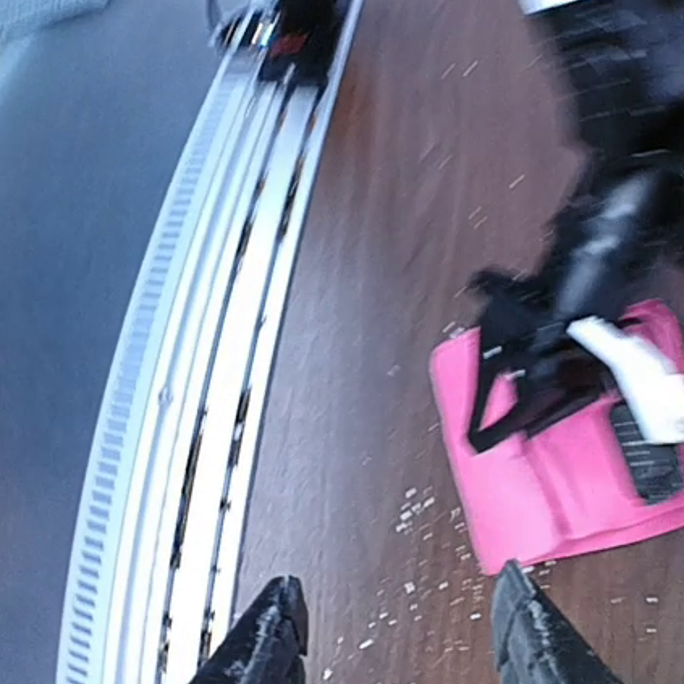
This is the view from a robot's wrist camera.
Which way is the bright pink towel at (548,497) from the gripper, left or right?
right
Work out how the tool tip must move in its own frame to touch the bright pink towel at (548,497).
Right: 9.1 cm, down: 13.9 cm, forward: 17.4 cm.
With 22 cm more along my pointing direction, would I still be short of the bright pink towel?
No.
